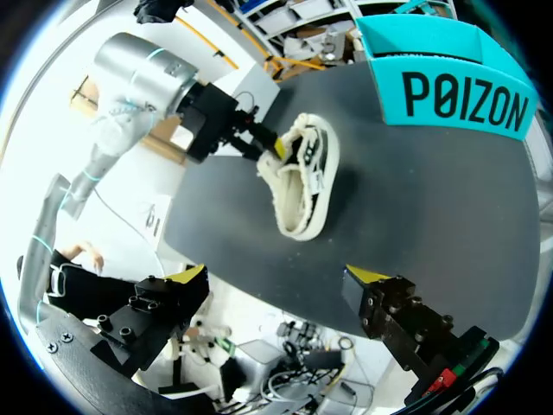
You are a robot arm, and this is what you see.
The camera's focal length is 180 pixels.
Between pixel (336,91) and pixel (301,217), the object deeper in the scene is pixel (336,91).
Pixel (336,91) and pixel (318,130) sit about 8 inches from each other.
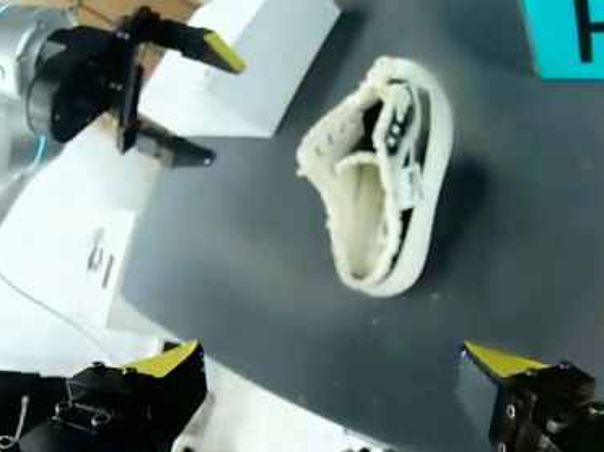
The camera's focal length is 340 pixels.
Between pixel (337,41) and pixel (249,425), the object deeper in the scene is pixel (249,425).
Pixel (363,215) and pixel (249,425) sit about 52 inches from each other.
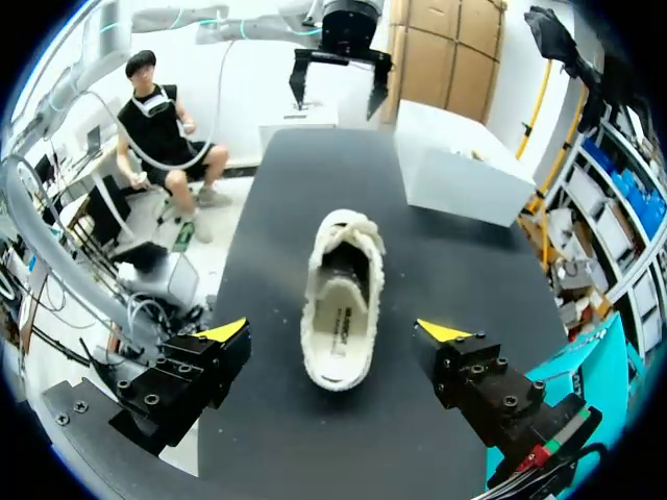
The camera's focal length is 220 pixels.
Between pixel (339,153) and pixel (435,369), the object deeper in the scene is pixel (339,153).
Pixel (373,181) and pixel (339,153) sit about 6 inches from each other.
